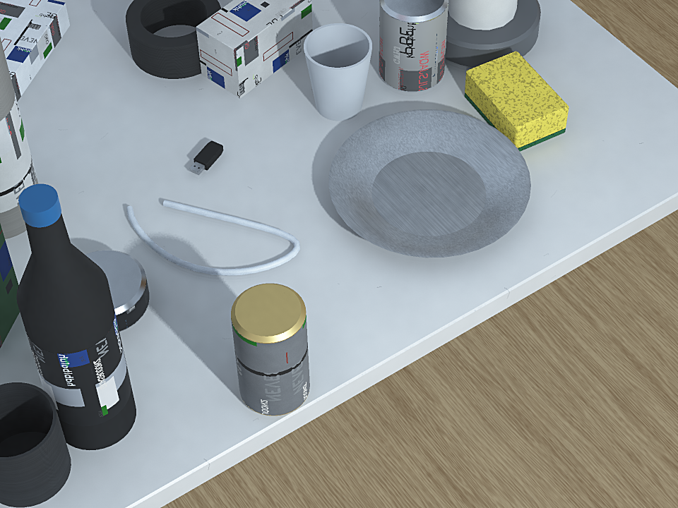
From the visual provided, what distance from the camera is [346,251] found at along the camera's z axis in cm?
144.2

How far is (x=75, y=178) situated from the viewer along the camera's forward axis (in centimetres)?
151.2

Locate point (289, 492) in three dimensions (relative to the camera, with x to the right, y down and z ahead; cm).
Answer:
(-8.2, 39.2, 233.7)

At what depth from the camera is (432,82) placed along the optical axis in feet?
5.194

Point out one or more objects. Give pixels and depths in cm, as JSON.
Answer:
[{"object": "bottle", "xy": [73, 329], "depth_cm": 115.8}, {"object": "plate", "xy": [429, 183], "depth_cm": 149.5}]

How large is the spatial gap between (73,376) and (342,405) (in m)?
1.271

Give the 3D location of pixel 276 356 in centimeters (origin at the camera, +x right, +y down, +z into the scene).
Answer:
(-5.5, 9.0, 124.1)

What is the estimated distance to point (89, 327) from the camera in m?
1.166

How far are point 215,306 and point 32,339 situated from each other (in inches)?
9.98

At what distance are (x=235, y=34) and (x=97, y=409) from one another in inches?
19.33

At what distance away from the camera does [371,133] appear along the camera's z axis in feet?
4.993

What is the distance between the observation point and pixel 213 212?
1.471 metres

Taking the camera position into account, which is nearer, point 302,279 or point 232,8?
point 302,279

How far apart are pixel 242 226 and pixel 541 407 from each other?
3.635 feet

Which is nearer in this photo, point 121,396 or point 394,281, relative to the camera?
point 121,396

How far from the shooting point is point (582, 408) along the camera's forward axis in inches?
95.85

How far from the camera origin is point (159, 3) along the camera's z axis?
5.366 ft

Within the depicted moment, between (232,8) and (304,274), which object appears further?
(232,8)
